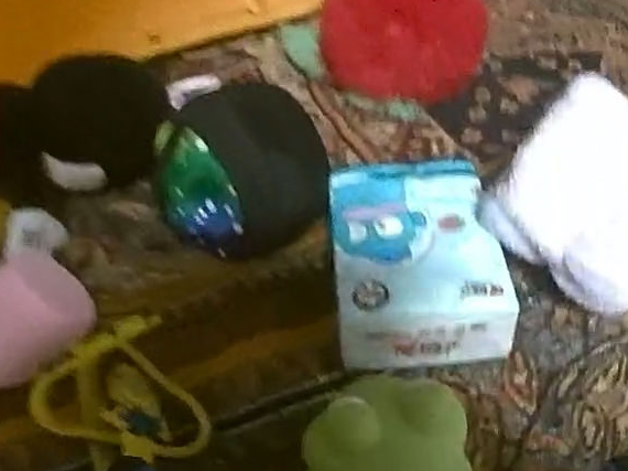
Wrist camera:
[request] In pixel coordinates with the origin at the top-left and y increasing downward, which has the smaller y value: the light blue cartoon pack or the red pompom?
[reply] The red pompom.
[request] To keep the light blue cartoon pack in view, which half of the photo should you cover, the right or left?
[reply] Left.
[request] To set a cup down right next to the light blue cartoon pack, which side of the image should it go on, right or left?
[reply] Right.
